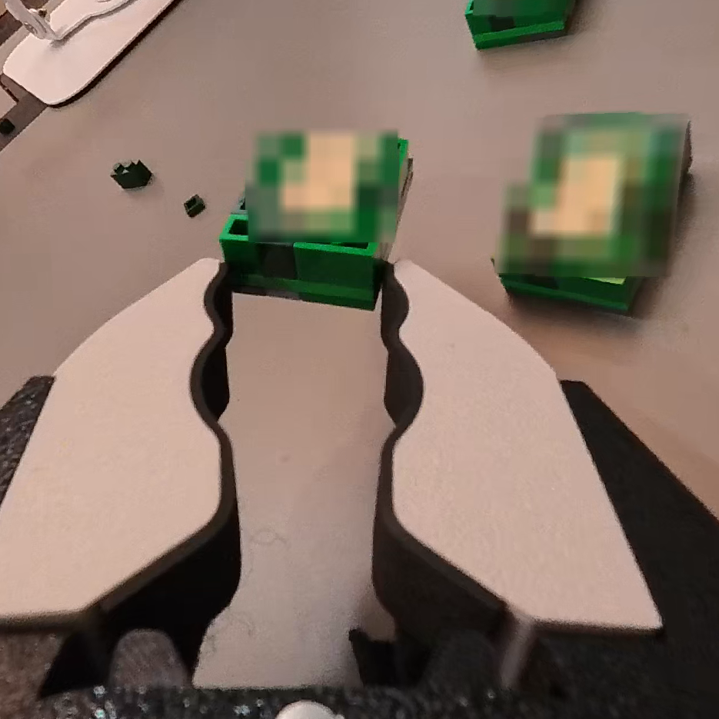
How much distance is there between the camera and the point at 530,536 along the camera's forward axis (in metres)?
0.075

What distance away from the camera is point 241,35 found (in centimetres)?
31.4

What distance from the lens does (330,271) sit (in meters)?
0.123

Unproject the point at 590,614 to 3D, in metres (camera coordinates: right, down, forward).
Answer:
(0.023, 0.025, 0.068)

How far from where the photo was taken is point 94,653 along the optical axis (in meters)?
0.064

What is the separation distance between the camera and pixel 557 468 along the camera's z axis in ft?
0.273

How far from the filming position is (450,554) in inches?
2.81

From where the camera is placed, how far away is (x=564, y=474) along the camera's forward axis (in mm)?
83

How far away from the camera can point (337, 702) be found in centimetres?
5.5

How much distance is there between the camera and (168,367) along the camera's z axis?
94 mm
